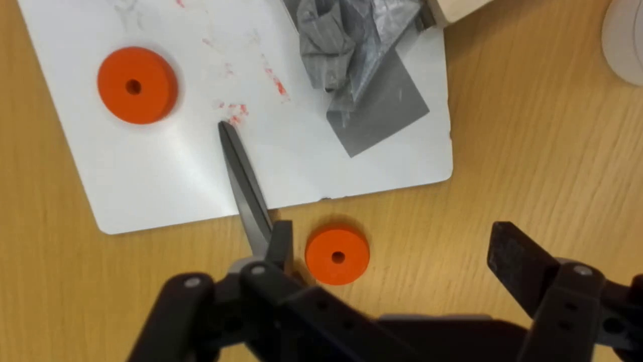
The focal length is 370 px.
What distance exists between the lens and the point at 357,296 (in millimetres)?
224

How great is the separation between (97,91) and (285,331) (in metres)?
0.164

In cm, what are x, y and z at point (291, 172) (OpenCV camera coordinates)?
(-1.7, -0.6, 19.6)

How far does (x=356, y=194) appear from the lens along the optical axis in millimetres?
200

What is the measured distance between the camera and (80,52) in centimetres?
18.4

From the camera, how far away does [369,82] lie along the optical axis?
182 millimetres

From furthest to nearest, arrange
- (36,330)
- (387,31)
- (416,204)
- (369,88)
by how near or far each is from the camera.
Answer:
(36,330) > (416,204) > (369,88) > (387,31)

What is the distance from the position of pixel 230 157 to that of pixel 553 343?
155 mm

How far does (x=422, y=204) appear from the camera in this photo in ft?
0.678

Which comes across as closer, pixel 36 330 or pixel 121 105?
pixel 121 105

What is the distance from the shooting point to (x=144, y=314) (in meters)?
0.230

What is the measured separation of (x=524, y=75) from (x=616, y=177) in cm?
7.8

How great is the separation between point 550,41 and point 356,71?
9.9 centimetres

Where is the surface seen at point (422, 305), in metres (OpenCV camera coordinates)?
(0.061, 0.075, 0.225)

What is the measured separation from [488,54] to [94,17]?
0.194 m

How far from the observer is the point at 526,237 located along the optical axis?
13.8cm

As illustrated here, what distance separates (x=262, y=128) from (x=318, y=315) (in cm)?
12.2

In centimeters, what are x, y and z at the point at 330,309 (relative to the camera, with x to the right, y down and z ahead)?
(0.2, 3.1, 9.0)

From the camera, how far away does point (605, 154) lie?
19.7 cm

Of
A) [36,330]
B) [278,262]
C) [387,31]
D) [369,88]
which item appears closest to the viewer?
[278,262]

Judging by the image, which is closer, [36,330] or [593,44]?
[593,44]

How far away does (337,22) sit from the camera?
0.523 feet
